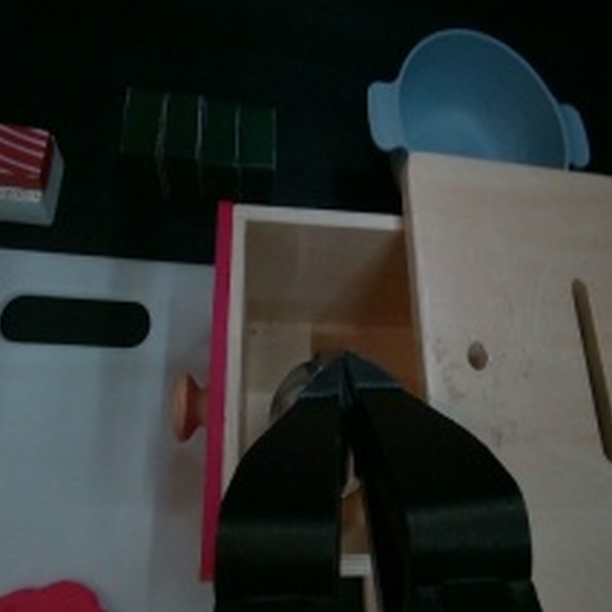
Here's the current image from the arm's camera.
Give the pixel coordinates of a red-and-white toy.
(4, 165)
